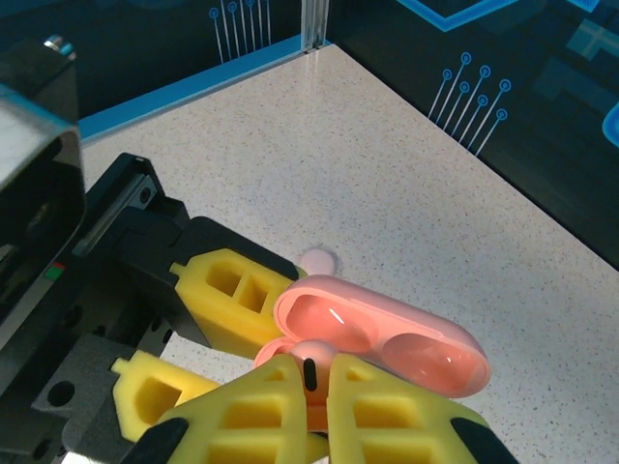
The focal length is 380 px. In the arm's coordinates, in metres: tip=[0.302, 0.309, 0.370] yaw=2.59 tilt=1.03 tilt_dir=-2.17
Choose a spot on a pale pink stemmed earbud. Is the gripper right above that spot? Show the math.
Pale pink stemmed earbud: pixel (308, 353)
Going straight down, the gripper lands at: (290, 452)
Error right in the picture ≈ -0.003 m
Error up in the picture ≈ 0.004 m
Picture right, in the arm's axes = (cos(yaw), sin(yaw)) = (cos(2.59), sin(2.59)) = (-0.852, 0.524)
Picture up, in the arm's axes = (-sin(yaw), cos(yaw)) = (-0.524, -0.852)
Move = error right × picture right + error up × picture up = -0.003 × (-0.852, 0.524) + 0.004 × (-0.524, -0.852) = (0.000, -0.005) m
Goal = tip + move = (0.302, 0.309) + (0.000, -0.005) = (0.302, 0.304) m
Length of the move = √(0.000² + (-0.005)²) = 0.005 m
Lined up (within 0.02 m)? 0.005 < 0.02, so yes
